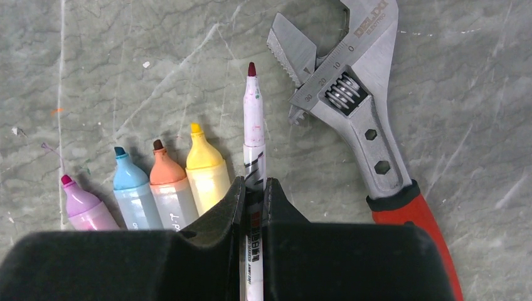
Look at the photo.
To drag a selection box from the center of the wrench at (340, 81) to the center of the blue pen cap at (132, 178) in top-origin pixel coordinates, would the y displacement be positive or negative?
positive
Suppose the blue pen cap at (132, 178) is pushed on its right side, camera view. Does it slide toward the wrench at (340, 81)?
no
When the blue pen cap at (132, 178) is dragged toward the photo's centre, which side of it leads, right or left?
right
